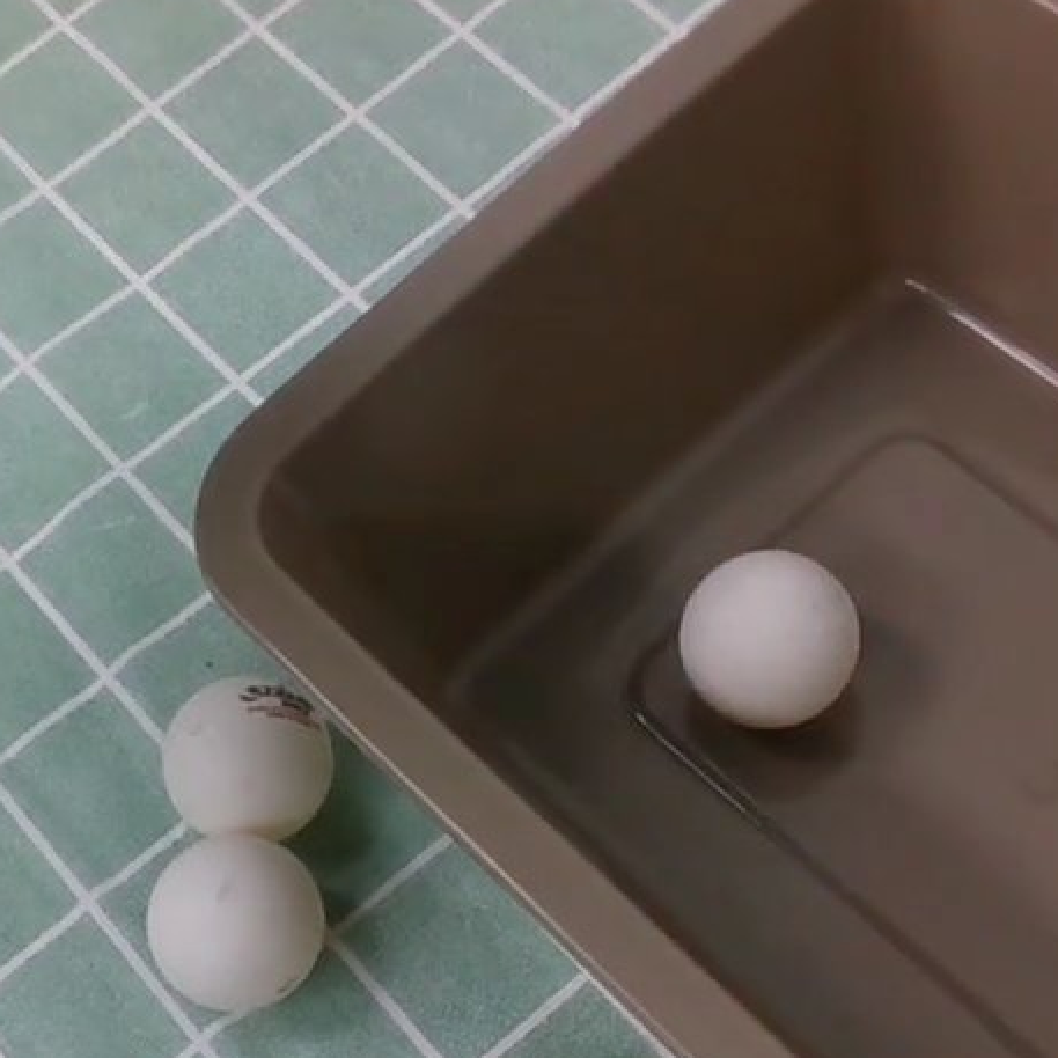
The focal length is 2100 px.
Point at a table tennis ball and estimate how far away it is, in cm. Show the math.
Position in the image: (765, 640)
Edge pixels: (677, 638), (860, 638)
Span in the image = 860 - 677 = 183 px
Real span: about 4.1 cm
Distance = focal length * real span / span in the image = 2100 * 4.1 / 183 = 47.0 cm
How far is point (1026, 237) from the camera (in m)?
0.502
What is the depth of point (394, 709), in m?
0.414
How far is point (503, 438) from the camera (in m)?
0.485
